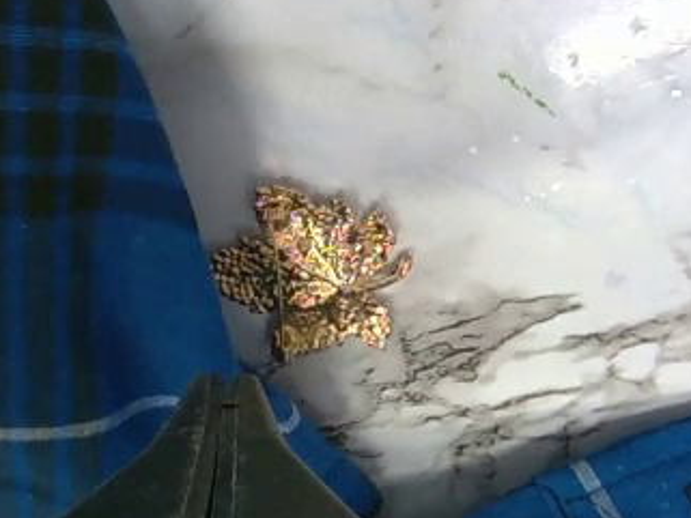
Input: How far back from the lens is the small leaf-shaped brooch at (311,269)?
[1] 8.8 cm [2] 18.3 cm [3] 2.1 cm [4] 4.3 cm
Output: 2
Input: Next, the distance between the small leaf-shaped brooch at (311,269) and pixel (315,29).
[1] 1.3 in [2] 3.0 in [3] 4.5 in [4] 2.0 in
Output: 4
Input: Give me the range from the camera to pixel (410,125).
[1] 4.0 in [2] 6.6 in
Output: 2
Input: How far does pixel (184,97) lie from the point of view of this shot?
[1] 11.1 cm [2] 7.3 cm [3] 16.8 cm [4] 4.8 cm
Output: 3
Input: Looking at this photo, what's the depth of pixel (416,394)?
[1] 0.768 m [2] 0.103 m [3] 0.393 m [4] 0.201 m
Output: 4
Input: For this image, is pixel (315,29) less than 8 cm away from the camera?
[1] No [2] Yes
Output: 1
